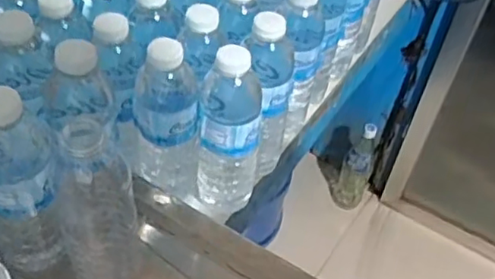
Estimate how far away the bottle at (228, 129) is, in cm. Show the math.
Edge pixels: (233, 44), (226, 214)
True size ≈ 17.0 cm
Size in pixels = sqrt((233 - 226)^2 + (214 - 44)^2) = 170 px
Focal length ≈ 600 px
Distance from the camera = focal length * true size / size in pixels = 600 * 17.0 / 170 = 60.0 cm
